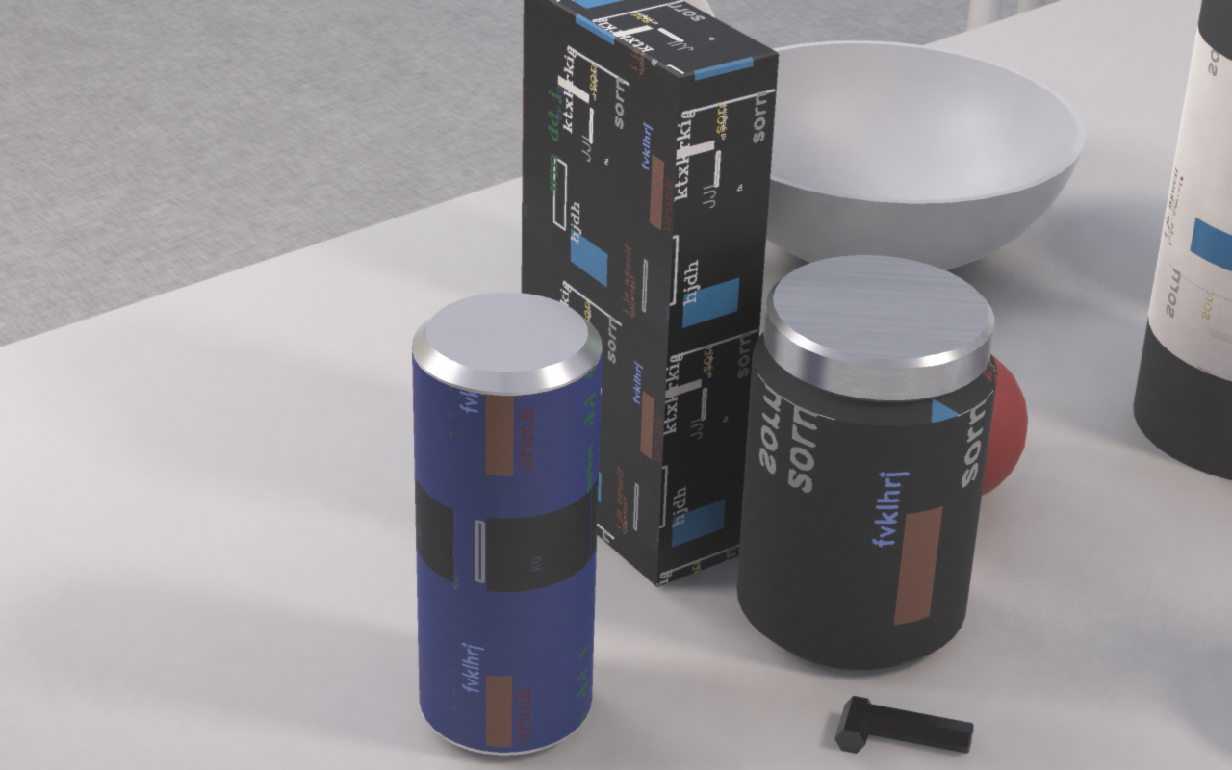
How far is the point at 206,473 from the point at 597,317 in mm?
165

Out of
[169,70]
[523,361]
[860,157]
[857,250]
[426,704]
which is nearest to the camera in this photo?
[523,361]

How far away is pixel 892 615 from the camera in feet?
2.308

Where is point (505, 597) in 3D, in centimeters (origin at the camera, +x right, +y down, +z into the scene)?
(-3.1, 6.0, 64.5)

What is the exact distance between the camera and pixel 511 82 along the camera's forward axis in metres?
2.770

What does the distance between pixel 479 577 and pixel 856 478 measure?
119 millimetres

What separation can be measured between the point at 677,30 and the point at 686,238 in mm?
63

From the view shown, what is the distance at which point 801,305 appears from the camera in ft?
2.255

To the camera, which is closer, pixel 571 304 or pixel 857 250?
pixel 571 304

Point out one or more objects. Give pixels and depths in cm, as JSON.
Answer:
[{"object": "hex key", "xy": [899, 728], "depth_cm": 68.7}, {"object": "bowl", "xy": [911, 152], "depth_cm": 102.0}]

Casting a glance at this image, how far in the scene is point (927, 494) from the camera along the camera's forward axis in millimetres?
683

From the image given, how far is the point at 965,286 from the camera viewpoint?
2.300ft

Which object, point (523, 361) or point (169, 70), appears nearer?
point (523, 361)

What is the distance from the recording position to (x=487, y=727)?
66.9 cm

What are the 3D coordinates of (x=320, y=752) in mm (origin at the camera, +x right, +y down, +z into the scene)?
(-88, 110, 679)

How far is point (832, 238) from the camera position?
90.3cm

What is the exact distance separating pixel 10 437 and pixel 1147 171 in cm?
53.0

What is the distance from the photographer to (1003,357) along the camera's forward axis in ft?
2.937
